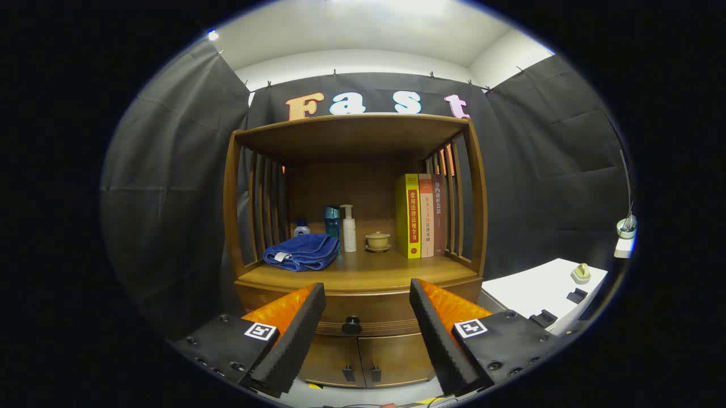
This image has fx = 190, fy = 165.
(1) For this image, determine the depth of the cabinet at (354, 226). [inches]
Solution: about 28.4 inches
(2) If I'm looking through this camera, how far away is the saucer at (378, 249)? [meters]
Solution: about 0.667 meters
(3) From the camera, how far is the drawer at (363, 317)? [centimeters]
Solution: about 34.1 centimeters
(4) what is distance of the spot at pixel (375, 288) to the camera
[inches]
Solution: about 14.2 inches
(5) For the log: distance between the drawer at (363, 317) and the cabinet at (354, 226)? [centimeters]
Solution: about 43.1 centimeters
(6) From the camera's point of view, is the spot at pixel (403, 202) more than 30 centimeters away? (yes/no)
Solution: yes
